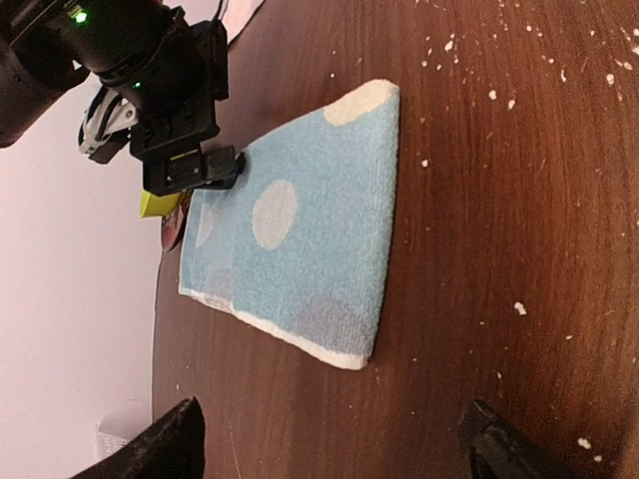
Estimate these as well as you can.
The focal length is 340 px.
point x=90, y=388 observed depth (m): 0.433
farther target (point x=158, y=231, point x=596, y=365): point x=158, y=231
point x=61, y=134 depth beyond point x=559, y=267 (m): 0.316
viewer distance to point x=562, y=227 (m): 0.090
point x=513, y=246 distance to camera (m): 0.103
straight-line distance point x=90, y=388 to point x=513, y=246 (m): 0.614
